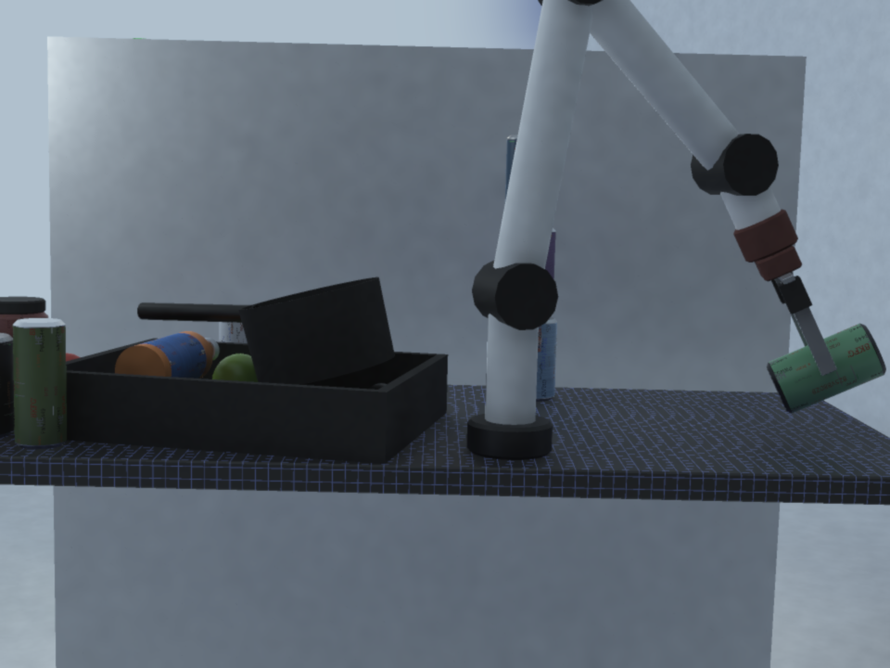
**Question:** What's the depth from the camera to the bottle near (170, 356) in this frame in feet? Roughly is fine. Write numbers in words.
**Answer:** five feet

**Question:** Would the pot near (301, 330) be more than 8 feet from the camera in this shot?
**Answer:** no

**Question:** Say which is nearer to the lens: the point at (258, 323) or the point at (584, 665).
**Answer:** the point at (258, 323)

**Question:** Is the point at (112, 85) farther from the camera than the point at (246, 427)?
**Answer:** yes

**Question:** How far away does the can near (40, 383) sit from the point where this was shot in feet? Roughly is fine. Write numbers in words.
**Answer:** four feet

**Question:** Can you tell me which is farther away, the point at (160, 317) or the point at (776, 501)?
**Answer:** the point at (160, 317)

